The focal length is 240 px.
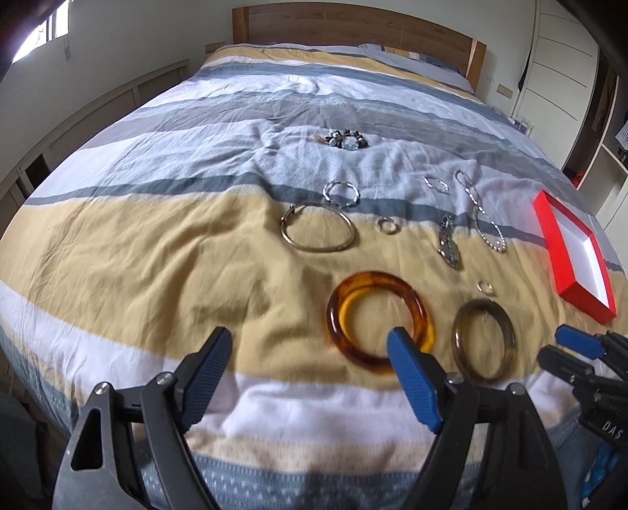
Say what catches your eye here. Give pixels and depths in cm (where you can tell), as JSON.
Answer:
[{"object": "amber bangle", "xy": [379, 325]}, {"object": "bed", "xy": [117, 243], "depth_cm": 19.7}]

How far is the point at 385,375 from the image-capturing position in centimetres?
14.2

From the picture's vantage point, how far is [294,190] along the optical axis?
0.253m

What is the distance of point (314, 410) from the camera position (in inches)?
5.14

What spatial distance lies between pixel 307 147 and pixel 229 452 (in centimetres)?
34.8

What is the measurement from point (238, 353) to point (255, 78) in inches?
36.08

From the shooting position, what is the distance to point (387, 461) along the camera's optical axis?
0.329 feet

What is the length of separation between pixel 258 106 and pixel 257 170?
27.4cm

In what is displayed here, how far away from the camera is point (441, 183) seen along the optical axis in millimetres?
287

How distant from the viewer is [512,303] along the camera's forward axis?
0.588 ft

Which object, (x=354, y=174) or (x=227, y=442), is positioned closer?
(x=227, y=442)

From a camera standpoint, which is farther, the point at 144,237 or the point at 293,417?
the point at 144,237

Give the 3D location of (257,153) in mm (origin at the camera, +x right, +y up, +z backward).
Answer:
(-72, 150, -295)

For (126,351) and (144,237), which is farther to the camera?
(144,237)

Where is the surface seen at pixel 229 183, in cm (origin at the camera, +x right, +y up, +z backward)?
(-9.1, 9.1, -24.8)

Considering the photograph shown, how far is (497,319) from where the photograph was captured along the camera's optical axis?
0.536ft

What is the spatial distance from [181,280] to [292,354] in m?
0.107

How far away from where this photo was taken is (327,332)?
15.9 cm
